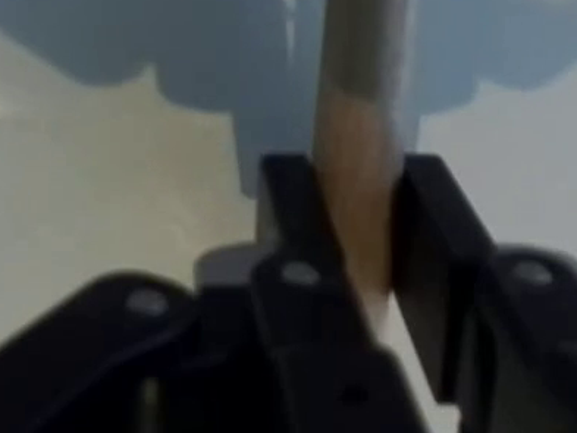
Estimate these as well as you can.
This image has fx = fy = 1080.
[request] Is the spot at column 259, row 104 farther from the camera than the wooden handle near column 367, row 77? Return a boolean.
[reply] True
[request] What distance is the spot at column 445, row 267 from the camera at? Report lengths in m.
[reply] Approximately 0.142 m
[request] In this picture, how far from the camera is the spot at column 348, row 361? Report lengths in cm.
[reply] Approximately 10.6 cm
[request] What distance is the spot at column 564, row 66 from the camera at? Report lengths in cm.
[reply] Approximately 18.0 cm
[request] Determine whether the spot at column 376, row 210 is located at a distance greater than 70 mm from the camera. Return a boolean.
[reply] True
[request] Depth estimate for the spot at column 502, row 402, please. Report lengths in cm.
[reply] Approximately 12.6 cm
